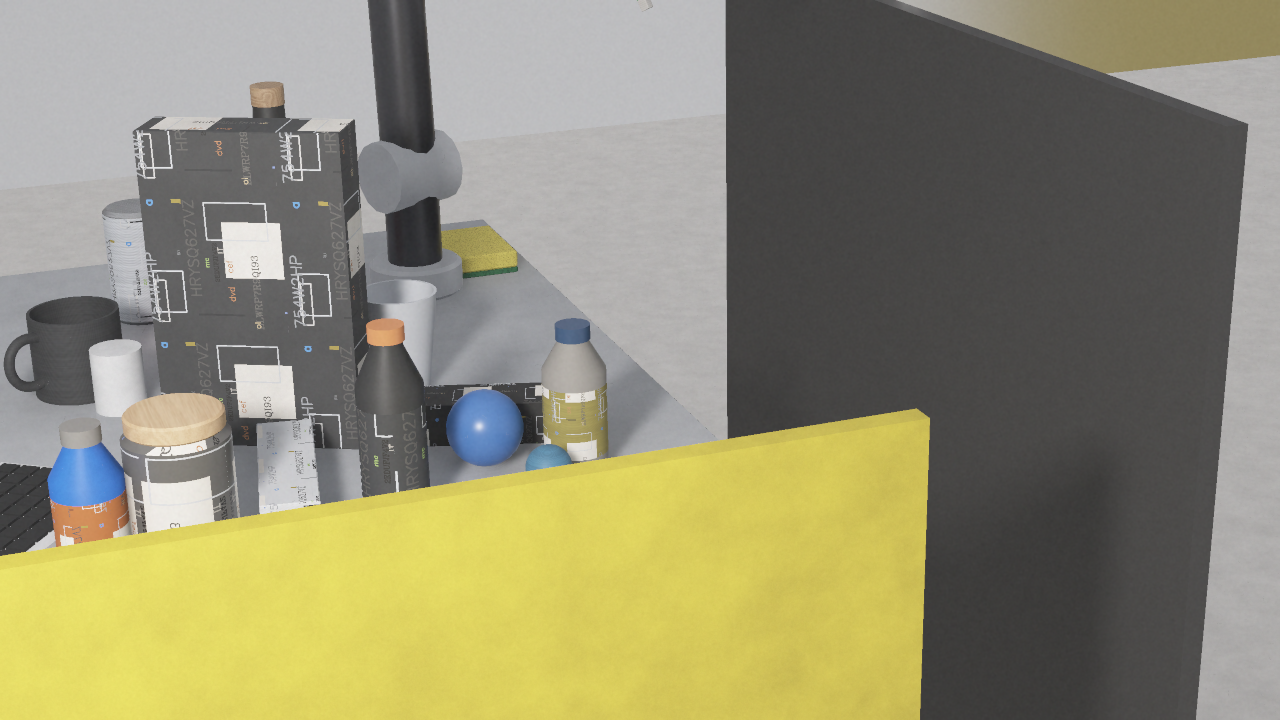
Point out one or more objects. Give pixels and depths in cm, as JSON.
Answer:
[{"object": "mug", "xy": [64, 347], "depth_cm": 187.0}, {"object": "bottle", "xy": [575, 394], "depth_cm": 168.3}]

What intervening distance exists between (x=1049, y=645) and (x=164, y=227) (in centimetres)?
92.0

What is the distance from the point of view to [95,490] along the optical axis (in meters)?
1.479

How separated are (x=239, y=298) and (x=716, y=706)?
592 millimetres

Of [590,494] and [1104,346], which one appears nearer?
[590,494]

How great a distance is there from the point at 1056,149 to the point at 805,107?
544 millimetres

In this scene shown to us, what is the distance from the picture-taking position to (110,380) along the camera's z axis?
1848 mm

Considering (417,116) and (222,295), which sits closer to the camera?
(222,295)

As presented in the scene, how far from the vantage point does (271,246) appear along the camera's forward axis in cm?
171.8

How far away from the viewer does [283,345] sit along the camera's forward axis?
174.9 cm

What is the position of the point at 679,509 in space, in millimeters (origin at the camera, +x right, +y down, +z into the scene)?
(27, 102, 1361)

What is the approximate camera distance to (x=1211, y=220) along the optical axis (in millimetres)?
1595

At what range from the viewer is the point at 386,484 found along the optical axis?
5.275ft

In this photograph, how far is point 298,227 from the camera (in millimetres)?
1709

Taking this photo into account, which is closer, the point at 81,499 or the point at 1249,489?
the point at 81,499

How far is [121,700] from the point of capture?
1.264 m

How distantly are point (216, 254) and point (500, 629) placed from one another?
54.4 centimetres

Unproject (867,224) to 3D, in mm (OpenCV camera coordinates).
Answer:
(249, -148, 2190)
